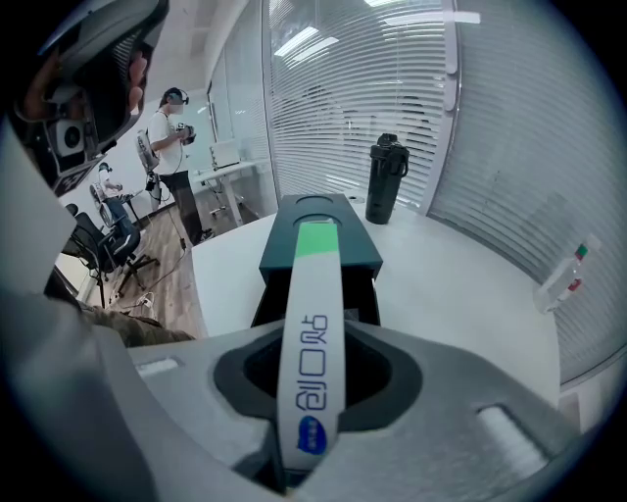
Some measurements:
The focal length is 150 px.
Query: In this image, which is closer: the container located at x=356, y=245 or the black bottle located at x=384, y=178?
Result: the container
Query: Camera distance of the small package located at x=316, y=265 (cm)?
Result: 9 cm
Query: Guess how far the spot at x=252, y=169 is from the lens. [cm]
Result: 142 cm
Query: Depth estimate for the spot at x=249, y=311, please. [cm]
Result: 19 cm
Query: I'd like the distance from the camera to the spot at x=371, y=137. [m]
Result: 0.44 m
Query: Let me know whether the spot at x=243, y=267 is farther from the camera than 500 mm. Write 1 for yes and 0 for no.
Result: 0
